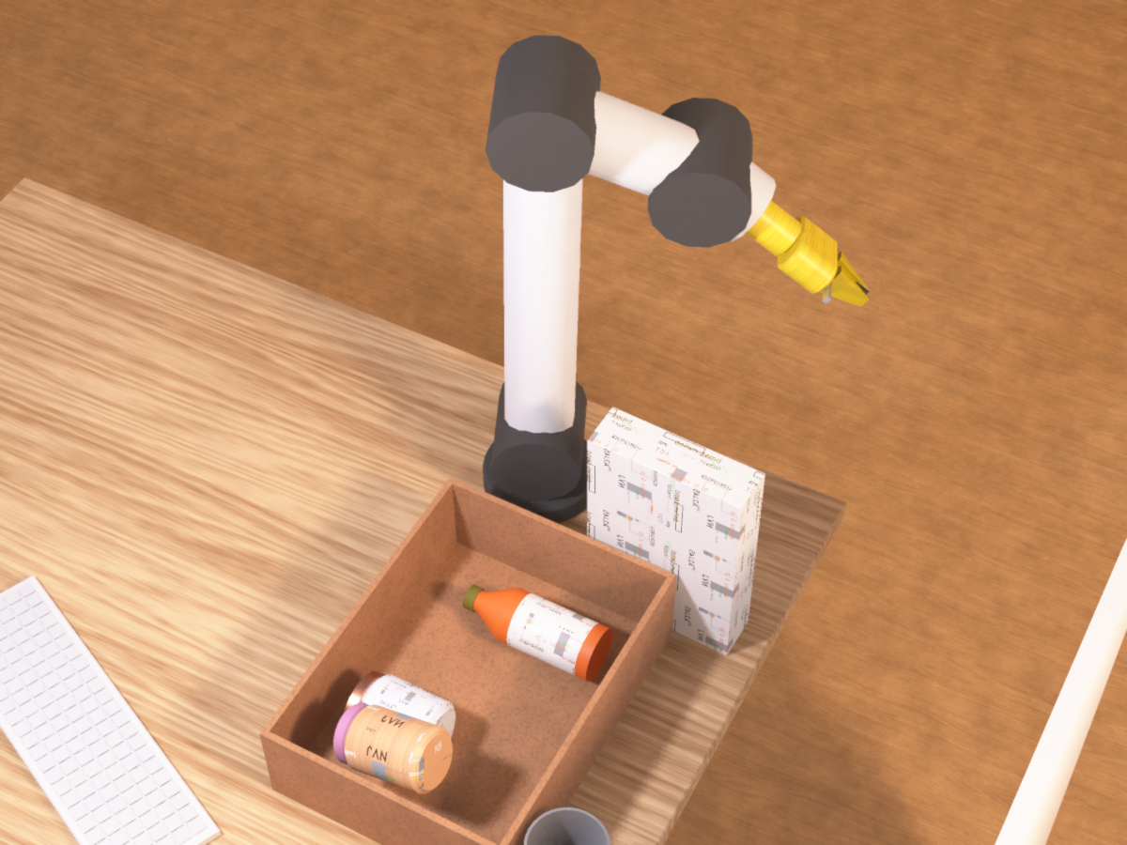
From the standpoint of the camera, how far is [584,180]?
13.881 feet

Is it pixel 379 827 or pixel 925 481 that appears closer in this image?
pixel 379 827

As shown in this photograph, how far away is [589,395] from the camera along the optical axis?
384.1 centimetres

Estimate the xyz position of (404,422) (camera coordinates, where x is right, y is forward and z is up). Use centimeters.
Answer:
(-20.6, 256.0, -0.1)

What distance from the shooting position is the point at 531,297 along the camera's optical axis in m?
2.178

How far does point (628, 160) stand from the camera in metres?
2.042

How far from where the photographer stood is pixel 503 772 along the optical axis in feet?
7.302

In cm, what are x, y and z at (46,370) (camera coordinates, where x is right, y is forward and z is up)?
(-68.5, 262.2, 6.9)

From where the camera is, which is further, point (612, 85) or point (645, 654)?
point (612, 85)

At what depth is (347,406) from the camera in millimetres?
2579

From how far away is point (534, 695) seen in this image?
2.291 meters

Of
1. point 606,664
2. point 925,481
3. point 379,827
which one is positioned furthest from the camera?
point 925,481

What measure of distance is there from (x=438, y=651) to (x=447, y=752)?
0.236 m

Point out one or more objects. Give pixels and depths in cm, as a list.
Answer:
- jar (393, 746): 207.9 cm
- box (678, 520): 218.6 cm

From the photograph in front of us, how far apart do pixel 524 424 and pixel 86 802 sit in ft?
2.156

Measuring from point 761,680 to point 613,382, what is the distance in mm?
727

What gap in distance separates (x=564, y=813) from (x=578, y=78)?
762 millimetres

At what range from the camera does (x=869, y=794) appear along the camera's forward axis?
10.752ft
